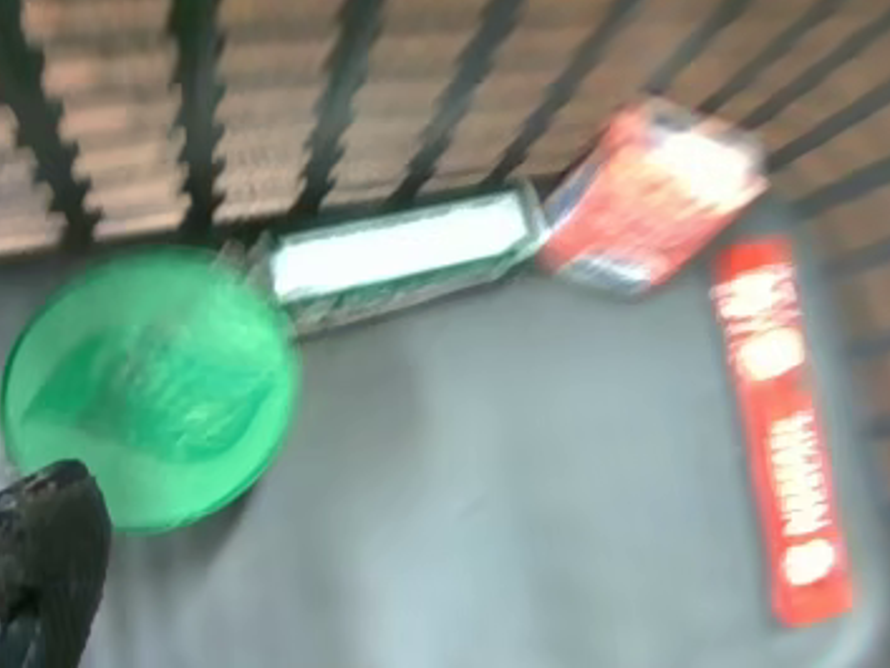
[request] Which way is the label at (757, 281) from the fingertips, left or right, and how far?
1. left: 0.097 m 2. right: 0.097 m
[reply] 2.
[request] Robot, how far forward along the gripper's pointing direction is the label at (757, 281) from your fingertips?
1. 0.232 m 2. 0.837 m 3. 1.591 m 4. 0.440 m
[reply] 1.
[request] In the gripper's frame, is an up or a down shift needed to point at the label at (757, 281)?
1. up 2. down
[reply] 2.
